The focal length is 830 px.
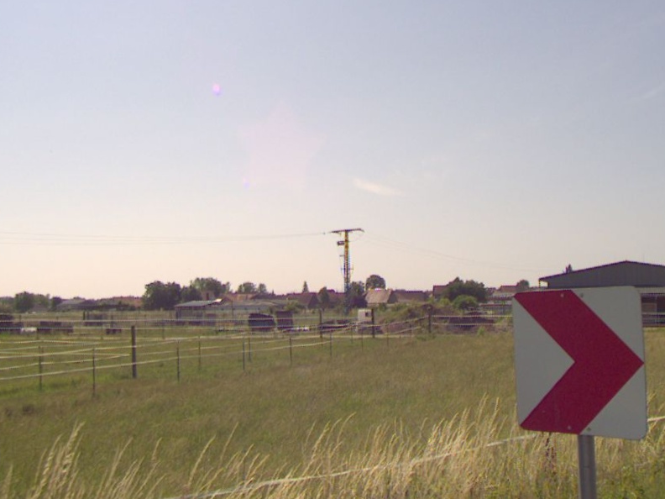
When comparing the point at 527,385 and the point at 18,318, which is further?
the point at 18,318

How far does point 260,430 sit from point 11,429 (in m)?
5.37

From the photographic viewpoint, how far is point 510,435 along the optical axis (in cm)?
1498

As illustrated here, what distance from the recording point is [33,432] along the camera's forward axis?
17.6 m

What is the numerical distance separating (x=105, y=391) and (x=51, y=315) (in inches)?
2003

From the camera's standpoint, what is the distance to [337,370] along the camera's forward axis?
32186 millimetres

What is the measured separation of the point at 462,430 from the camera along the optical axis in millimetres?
15490

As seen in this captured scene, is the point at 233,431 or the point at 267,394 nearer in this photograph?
the point at 233,431

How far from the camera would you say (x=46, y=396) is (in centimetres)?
2679

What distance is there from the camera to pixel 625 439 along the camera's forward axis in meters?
15.4

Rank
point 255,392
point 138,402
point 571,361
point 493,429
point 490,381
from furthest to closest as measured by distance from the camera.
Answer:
1. point 571,361
2. point 490,381
3. point 255,392
4. point 138,402
5. point 493,429

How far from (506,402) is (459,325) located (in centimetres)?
4963

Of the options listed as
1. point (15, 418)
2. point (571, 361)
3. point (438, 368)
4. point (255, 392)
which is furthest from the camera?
point (571, 361)

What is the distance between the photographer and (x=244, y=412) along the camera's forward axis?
19.7 meters

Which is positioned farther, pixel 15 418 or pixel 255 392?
pixel 255 392

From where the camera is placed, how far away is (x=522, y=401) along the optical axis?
851 inches

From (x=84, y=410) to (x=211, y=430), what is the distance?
505cm

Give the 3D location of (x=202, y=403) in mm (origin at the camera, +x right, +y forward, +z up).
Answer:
(-3297, 20769, -3734)

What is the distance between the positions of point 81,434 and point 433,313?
5618cm

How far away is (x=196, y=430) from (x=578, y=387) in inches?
518

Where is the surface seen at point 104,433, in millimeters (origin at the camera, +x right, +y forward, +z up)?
(-4828, 17209, -3737)

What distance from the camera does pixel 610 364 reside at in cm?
3425

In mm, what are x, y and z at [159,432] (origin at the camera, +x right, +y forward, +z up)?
(-3793, 17853, -3835)
